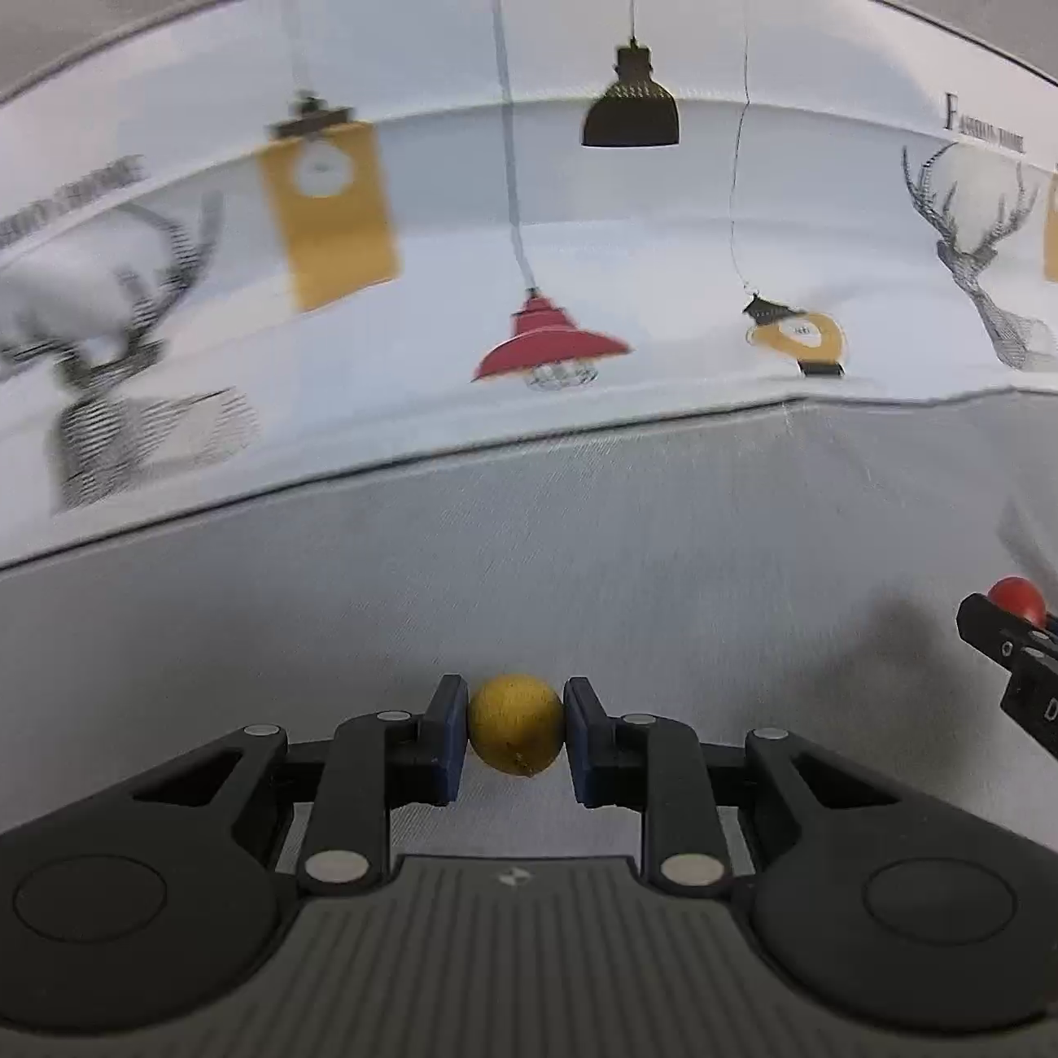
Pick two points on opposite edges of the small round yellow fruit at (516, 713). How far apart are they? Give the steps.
Physical size ≈ 2.3 cm
Opposite edges: (516, 674), (516, 776)
Size in the image = 776 - 674 = 102 px
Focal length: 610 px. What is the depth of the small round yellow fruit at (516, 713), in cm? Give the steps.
Distance from the camera = focal length · physical size / size in the image = 610 · 2.3 / 102 = 13.8 cm
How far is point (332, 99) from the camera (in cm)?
22.5
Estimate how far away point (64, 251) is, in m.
0.225
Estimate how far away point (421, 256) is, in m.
0.299
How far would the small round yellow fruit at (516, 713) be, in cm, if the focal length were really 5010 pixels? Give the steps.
Distance from the camera = focal length · physical size / size in the image = 5010 · 2.3 / 102 = 113.0 cm
